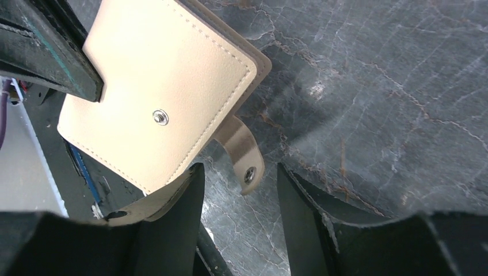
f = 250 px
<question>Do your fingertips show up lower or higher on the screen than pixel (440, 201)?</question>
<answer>Higher</answer>
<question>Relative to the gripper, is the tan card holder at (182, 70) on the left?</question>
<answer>Yep</answer>
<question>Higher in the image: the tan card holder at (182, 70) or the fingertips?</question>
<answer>The tan card holder at (182, 70)</answer>
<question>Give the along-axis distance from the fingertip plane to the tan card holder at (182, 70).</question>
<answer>1.6 cm</answer>
